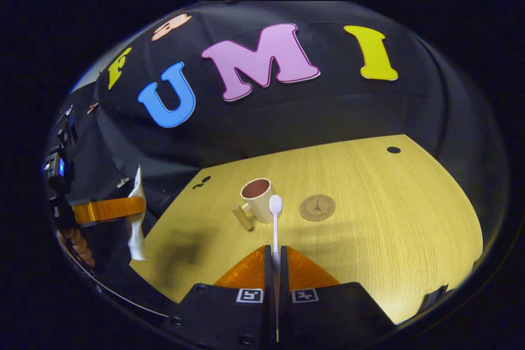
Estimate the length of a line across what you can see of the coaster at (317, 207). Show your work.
Real size ≈ 9.4 cm
Opposite edges: (299, 210), (335, 204)
Apparent size = √((335 - 299)² + (210 - 204)²) = 36 px
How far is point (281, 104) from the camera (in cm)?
50.2
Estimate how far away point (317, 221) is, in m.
0.343
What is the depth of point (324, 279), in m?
0.076
